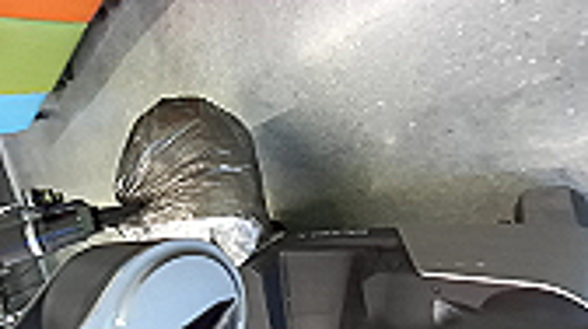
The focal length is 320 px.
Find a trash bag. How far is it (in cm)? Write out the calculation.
Pixel: (187, 176)
Opposite edges: (124, 157), (260, 189)
Size in the image = √((260 − 124)² + (189 − 157)²) = 140 px
Physical size ≈ 23.6 cm
Distance = focal length × physical size ÷ size in the image = 320 × 23.6 ÷ 140 = 53.9 cm
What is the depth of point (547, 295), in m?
0.273
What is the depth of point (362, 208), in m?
0.675
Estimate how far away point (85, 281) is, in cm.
25.0
